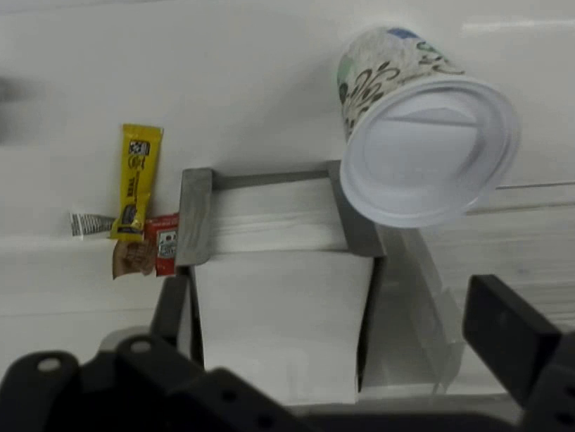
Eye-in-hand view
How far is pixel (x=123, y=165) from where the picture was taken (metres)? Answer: 0.396 metres
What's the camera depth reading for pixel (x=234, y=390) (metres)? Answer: 0.092 metres
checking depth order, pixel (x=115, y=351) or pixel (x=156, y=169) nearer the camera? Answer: pixel (x=115, y=351)
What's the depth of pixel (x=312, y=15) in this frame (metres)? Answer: 0.343 metres
